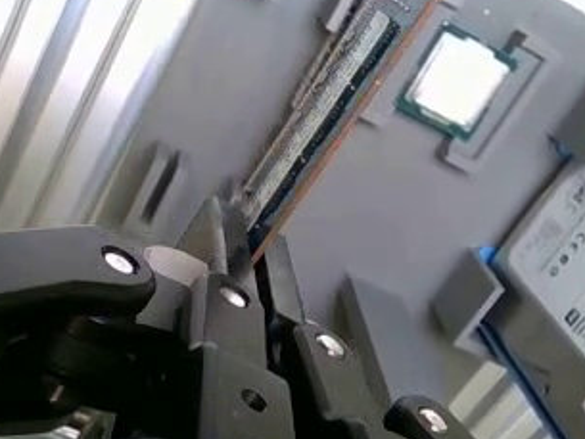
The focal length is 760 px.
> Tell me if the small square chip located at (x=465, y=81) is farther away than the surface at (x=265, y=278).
Yes
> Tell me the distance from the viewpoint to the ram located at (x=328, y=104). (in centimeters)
About 13.7cm
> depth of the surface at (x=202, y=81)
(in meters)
About 0.320m
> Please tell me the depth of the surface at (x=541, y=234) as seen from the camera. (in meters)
About 0.341m
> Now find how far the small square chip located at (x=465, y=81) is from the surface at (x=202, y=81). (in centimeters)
About 10.7cm
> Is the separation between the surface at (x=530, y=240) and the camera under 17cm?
No
